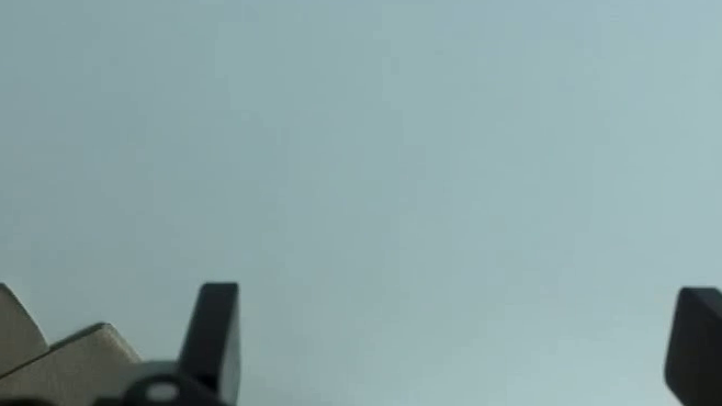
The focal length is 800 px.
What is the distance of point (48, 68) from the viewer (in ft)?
0.913

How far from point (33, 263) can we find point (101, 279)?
0.091ft

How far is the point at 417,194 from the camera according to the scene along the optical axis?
0.322 m

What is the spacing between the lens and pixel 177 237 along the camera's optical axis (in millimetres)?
319

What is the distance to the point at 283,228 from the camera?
0.322m

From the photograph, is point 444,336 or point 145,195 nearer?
point 145,195

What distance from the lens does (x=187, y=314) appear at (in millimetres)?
338

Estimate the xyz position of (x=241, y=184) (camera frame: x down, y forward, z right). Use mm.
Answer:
(-7, 311, -47)

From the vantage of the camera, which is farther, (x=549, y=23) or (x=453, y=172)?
(x=453, y=172)

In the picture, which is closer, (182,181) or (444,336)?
(182,181)

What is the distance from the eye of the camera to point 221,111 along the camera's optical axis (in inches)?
11.58

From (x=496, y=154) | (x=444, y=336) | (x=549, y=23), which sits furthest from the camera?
(x=444, y=336)

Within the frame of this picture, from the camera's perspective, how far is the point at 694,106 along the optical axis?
1.035 feet

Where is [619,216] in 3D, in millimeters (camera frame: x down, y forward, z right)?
(6, 336, 104)

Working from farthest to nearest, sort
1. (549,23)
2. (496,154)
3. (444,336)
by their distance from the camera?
(444,336) → (496,154) → (549,23)

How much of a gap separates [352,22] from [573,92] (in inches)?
3.44

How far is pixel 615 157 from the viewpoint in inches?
12.71

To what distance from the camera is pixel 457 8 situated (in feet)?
0.936

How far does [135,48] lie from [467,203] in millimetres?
141

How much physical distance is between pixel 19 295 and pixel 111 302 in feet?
0.125

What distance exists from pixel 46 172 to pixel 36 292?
57 millimetres

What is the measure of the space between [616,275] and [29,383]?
0.260m

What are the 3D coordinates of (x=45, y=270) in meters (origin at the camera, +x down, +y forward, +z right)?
(0.028, 0.320, -0.129)
